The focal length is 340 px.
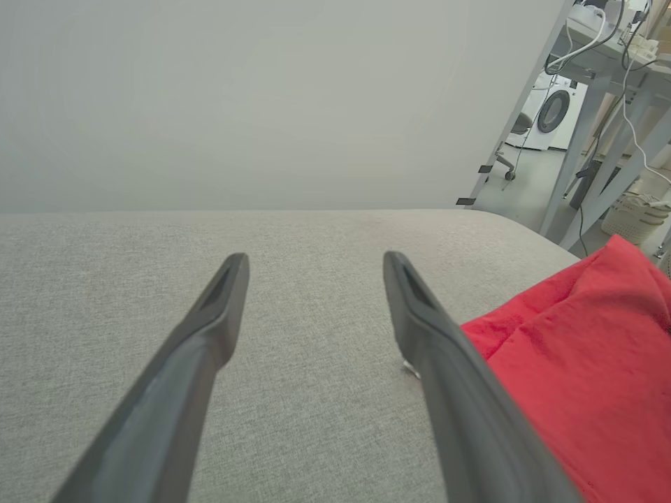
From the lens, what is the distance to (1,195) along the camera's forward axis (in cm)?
47.4

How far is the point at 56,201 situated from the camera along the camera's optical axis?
1.683ft

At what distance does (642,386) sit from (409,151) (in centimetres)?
59.6

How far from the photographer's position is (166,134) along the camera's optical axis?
0.528 meters

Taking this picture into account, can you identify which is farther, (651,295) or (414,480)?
(651,295)

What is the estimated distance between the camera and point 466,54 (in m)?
0.673

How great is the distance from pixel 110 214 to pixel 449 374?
388 mm

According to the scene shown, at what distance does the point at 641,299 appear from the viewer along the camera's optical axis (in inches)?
10.91

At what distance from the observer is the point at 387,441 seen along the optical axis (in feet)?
0.697

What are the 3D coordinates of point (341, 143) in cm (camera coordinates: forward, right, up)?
(67.4, 1.1, 21.6)

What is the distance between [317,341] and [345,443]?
74 mm

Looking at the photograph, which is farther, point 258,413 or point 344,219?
point 344,219

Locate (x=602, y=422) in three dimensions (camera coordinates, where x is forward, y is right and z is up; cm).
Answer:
(24.2, 17.9, -11.5)

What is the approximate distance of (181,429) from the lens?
60mm

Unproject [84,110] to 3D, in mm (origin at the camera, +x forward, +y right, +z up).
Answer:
(459, -373, 212)

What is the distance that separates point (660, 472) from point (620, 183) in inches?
38.81

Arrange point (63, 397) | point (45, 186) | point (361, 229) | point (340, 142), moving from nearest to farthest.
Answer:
point (63, 397)
point (361, 229)
point (45, 186)
point (340, 142)

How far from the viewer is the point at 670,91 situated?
844 millimetres

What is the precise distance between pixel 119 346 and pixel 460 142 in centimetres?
79.5

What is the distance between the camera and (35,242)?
0.887 feet

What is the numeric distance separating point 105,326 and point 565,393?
322 millimetres

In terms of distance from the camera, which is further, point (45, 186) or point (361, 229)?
point (45, 186)

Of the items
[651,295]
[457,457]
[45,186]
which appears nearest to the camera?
[457,457]
